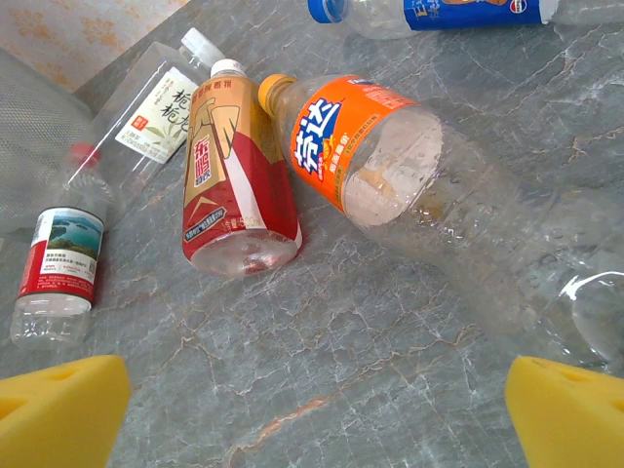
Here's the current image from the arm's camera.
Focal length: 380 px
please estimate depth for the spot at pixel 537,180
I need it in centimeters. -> 19.5 cm
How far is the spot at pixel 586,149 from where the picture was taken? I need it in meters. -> 0.188 m
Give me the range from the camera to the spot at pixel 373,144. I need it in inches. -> 6.8 in
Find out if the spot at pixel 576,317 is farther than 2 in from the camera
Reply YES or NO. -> YES
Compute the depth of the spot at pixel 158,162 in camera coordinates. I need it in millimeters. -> 388 mm
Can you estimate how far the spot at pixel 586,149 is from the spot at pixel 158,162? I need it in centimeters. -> 35.8 cm
